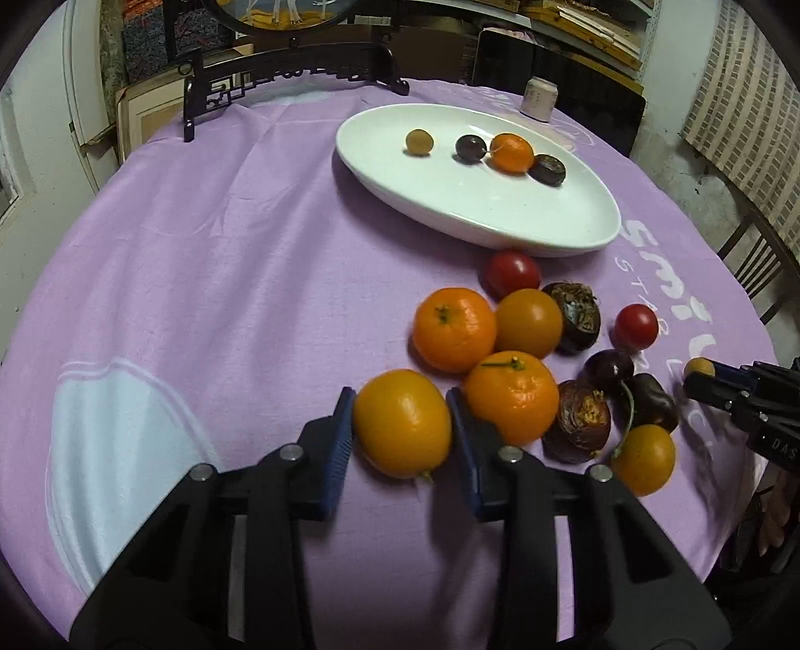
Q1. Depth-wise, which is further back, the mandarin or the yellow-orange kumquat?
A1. the mandarin

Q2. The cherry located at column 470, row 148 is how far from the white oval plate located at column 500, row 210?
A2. 7.9 cm

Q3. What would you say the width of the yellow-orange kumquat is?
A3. 3.4 cm

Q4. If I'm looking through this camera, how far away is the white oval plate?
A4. 22.0 cm

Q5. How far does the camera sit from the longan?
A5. 24.5 cm

